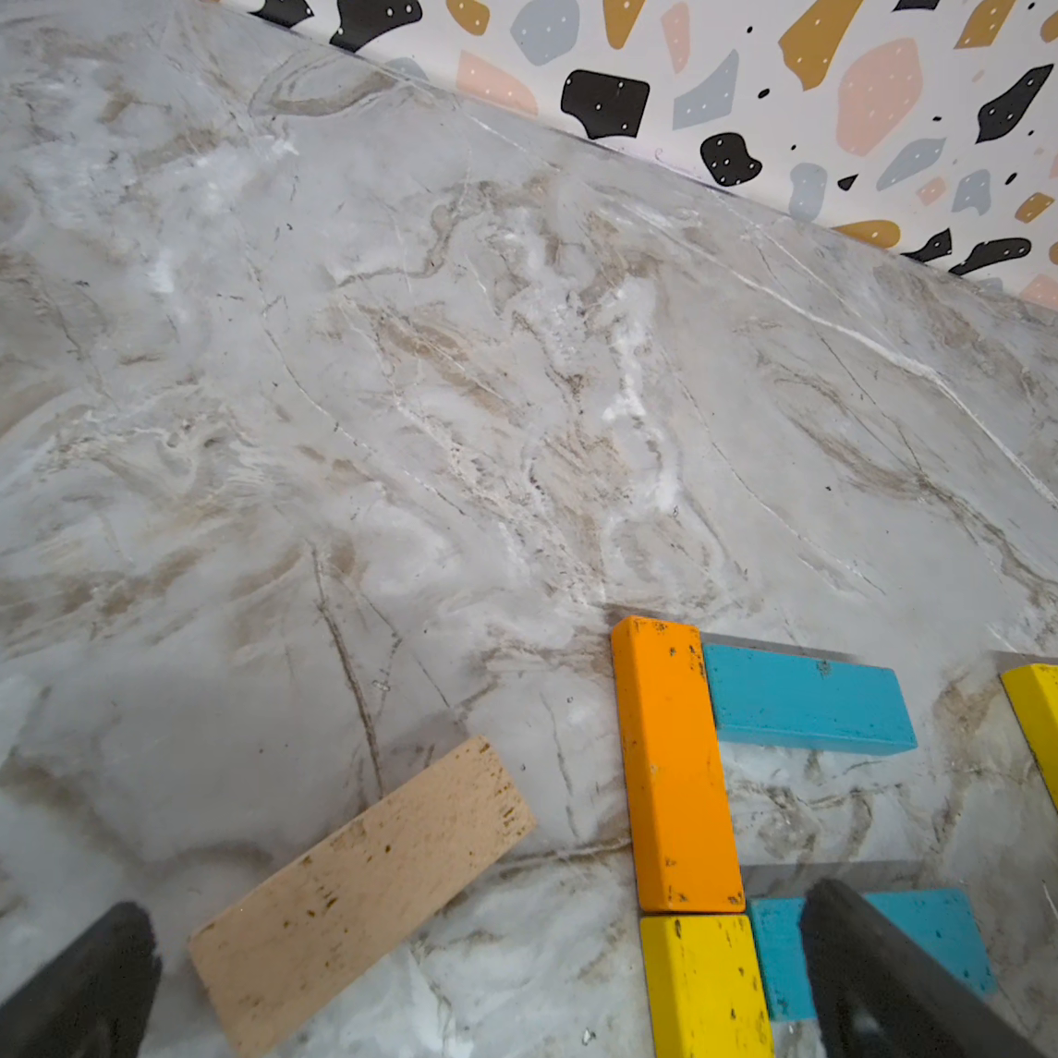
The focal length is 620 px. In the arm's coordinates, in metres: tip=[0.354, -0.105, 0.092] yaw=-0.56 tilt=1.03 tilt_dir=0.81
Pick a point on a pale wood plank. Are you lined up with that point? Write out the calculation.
Pale wood plank: at (360, 896)
Going straight down, the gripper lands at: (368, 941)
Gap right in the image ≈ -0.003 m
Gap up in the image ≈ 0.010 m
Image right, in the arm's axes = (cos(yaw), sin(yaw)) = (cos(-0.56), sin(-0.56)) = (0.847, -0.531)
Image up, in the arm's axes = (-sin(yaw), cos(yaw)) = (0.531, 0.847)
Move = gap right · image right + gap up · image up = -0.003 · (0.847, -0.531) + 0.010 · (0.531, 0.847) = (0.003, 0.010) m
Goal = tip + move = (0.354, -0.105) + (0.003, 0.010) = (0.357, -0.095) m
Distance to move = √(0.003² + 0.010²) = 0.010 m
Lined up (within 0.02 m)? 0.010 < 0.02, so yes
